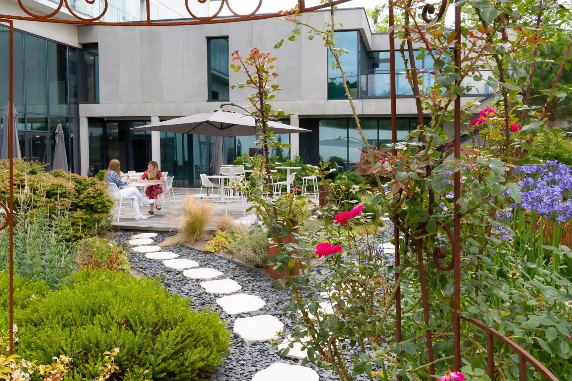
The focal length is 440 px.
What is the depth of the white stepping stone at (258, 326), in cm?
332.2
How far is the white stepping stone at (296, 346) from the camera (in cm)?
285.9
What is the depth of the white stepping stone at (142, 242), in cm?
675.8
